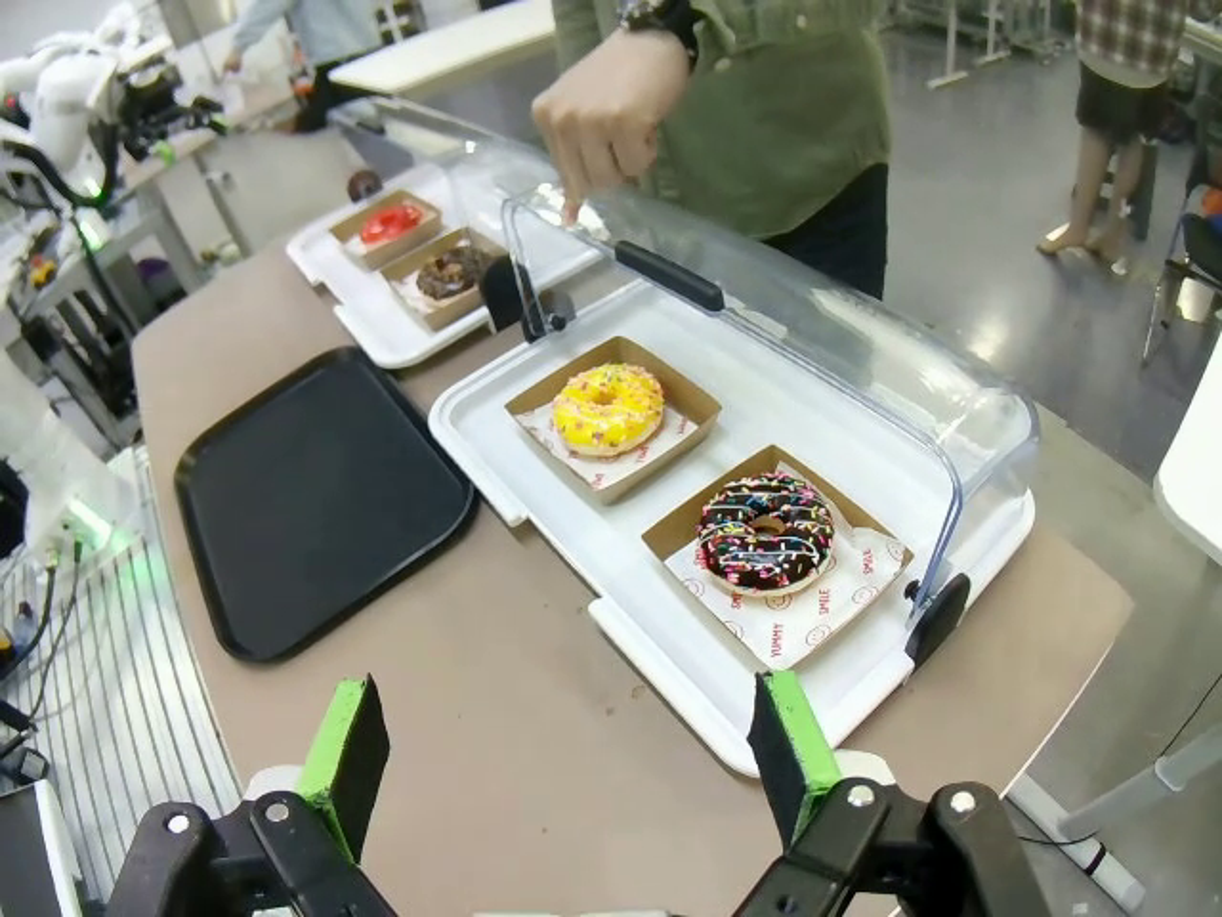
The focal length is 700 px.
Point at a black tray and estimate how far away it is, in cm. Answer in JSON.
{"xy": [319, 491], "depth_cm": 62.7}
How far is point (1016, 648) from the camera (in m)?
0.383
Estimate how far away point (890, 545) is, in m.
0.429
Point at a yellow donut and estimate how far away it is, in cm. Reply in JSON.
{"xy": [608, 409], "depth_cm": 54.2}
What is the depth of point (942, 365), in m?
0.338
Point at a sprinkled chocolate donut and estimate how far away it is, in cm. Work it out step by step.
Location: (766, 530)
Opposite edges: (697, 533), (833, 533)
Size in pixels = 833 - 697 = 136 px
Physical size: about 9.2 cm
Distance from the camera = focal length * physical size / size in pixels = 700 * 9.2 / 136 = 47.4 cm
